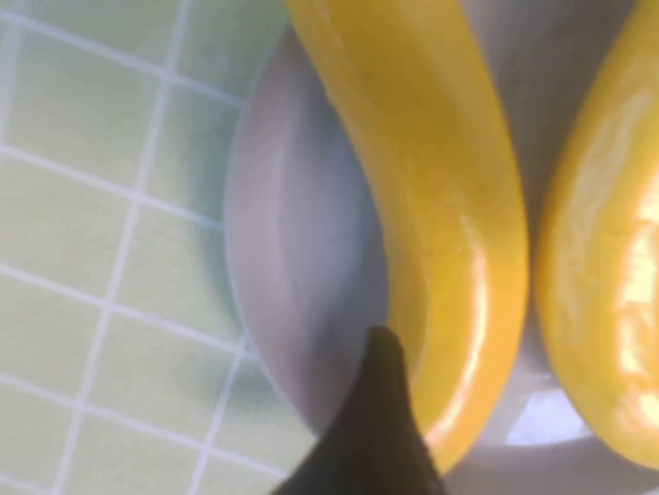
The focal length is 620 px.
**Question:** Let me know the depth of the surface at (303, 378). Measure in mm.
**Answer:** Roughly 201 millimetres

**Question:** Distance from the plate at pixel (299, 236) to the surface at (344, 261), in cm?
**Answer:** Roughly 1.6 centimetres

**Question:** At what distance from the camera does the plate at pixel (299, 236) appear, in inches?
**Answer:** Roughly 7.7 inches

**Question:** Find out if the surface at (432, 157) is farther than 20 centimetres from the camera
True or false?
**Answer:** False

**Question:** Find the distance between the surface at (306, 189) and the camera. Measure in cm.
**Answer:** Roughly 19.1 centimetres

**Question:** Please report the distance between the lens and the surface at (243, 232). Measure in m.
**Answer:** Roughly 0.193 metres

